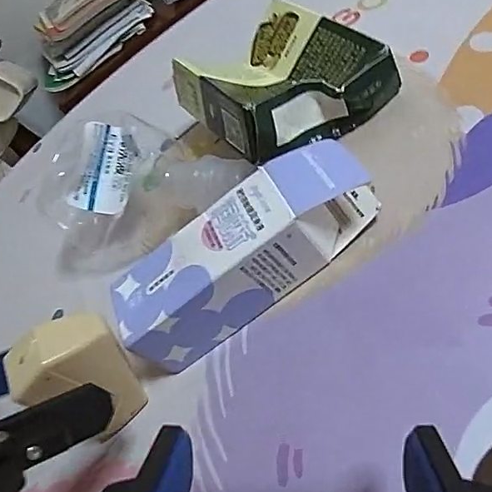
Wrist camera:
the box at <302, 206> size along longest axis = 11.3 cm
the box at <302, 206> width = 4.5 cm
